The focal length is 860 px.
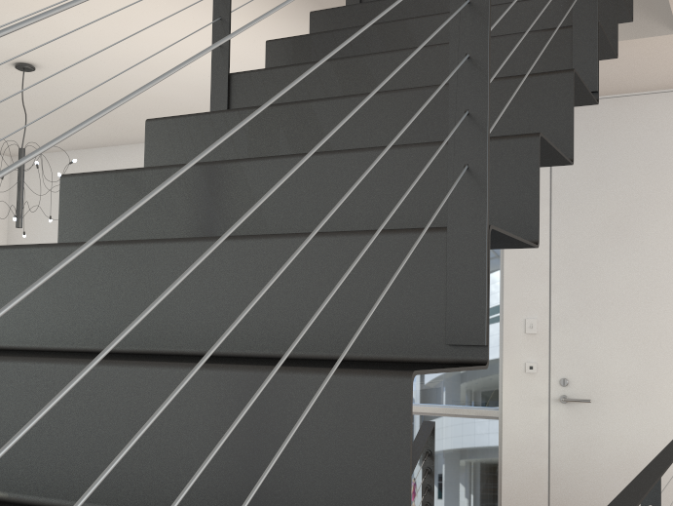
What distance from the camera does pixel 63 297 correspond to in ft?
4.29

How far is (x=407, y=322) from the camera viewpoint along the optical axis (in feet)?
3.46

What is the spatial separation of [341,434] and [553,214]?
11.6 feet

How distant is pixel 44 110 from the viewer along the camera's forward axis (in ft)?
15.2

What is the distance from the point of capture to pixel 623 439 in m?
3.94

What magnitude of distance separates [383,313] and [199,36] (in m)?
2.62

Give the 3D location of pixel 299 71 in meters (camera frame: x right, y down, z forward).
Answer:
(-0.09, -0.42, 2.03)

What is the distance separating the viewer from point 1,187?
5782mm

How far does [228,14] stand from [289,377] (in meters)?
1.47

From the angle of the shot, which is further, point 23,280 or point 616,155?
point 616,155

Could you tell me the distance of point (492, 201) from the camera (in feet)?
4.19

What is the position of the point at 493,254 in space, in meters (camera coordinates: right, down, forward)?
(0.79, 0.01, 4.37)

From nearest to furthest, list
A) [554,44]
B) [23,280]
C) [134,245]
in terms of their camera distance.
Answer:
[134,245], [23,280], [554,44]

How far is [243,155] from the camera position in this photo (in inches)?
70.0

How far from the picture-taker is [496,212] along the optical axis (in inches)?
50.2

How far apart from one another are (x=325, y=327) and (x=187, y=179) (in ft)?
1.78

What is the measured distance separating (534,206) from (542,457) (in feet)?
10.2

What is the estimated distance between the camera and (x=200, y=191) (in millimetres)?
1516

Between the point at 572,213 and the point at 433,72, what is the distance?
8.08 feet

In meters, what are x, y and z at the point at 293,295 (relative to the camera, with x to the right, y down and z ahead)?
(-0.06, 0.06, 1.13)

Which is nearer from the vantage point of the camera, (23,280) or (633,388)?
(23,280)

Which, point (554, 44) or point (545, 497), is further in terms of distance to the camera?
point (545, 497)

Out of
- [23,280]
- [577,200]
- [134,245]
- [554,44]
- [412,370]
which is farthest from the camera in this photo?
[577,200]
